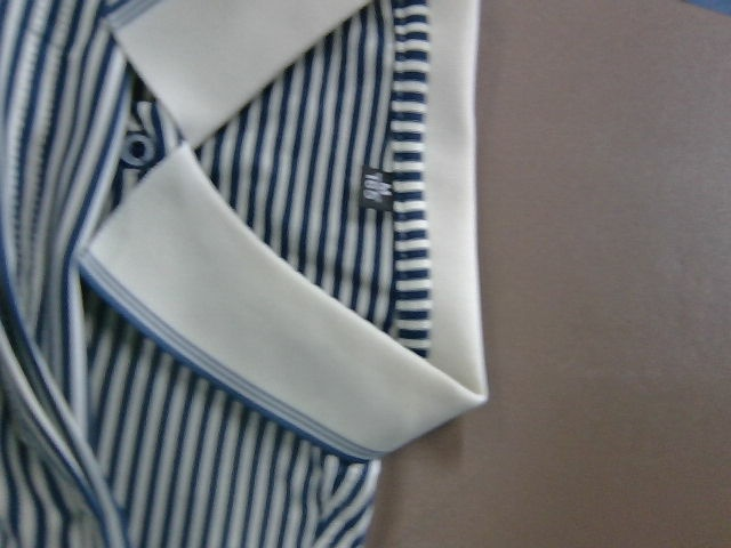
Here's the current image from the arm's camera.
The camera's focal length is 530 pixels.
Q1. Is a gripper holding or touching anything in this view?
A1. No gripper is visible

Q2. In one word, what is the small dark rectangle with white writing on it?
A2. Label

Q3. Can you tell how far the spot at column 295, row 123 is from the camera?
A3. approx. 7 inches

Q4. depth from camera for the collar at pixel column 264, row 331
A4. approx. 6 inches

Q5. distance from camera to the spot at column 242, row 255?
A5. approx. 6 inches

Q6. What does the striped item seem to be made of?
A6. It seems to be made of soft knitted fabric.

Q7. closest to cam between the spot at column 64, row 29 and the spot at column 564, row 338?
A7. the spot at column 64, row 29

